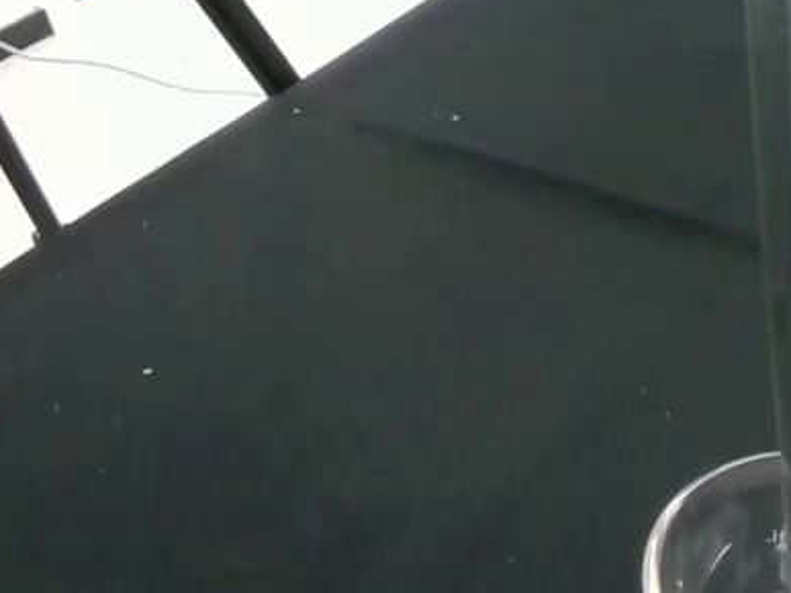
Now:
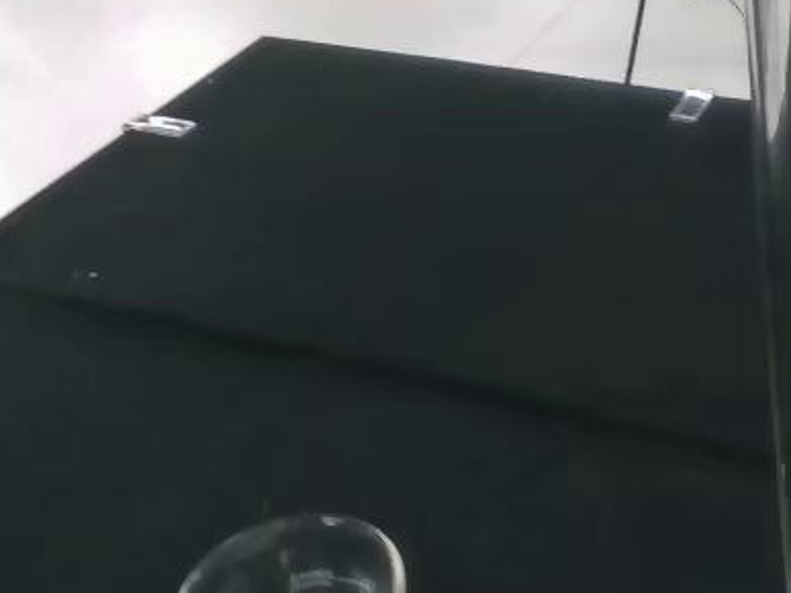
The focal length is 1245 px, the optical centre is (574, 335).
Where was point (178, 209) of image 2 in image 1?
[547, 50]
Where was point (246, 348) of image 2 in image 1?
[634, 215]
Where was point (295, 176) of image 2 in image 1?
[681, 21]
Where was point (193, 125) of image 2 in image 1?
out of view
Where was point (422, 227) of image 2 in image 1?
out of view
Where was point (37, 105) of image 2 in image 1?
out of view
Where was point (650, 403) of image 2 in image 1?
out of view
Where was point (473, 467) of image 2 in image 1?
out of view
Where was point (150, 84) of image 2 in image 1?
out of view
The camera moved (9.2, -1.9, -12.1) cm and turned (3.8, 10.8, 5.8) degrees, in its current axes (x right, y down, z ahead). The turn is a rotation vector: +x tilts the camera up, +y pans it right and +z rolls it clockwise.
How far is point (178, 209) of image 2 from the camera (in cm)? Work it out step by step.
In image 1: (547, 50)
Lens distortion: small
With the camera's turn undone = (547, 50) rotated by (-3.8, -10.8, -5.8) degrees = (285, 146)
Disparity in x = 285 - 178 = 107 px
Pixels from centre = 285 - 574 = -289 px
Depth = (focal length × move right - pixels from centre × move ahead) / disparity = (1245 × 9.2 - (-289) × (-12.1)) / 107 = (11454 - 3496.9) / 107 = 7957.1 / 107 = 74.4 cm
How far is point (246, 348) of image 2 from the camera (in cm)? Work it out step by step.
In image 1: (634, 215)
Lens distortion: small
With the camera's turn undone = (634, 215) rotated by (-3.8, -10.8, -5.8) degrees = (390, 304)
Disparity in x = 390 - 246 = 144 px
Pixels from centre = 390 - 574 = -184 px
Depth = (focal length × move right - pixels from centre × move ahead) / disparity = (1245 × 9.2 - (-184) × (-12.1)) / 144 = (11454 - 2226.4) / 144 = 9227.6 / 144 = 64.1 cm
